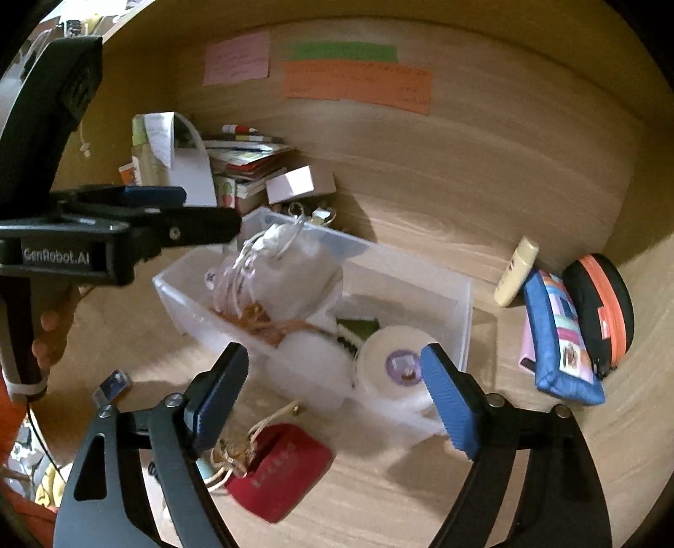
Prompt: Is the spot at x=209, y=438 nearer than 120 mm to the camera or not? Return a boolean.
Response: True

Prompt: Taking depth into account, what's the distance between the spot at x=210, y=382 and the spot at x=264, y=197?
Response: 313 mm.

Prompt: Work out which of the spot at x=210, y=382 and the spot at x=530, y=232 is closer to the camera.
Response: The spot at x=210, y=382.

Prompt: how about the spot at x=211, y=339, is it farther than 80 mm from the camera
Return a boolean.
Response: True

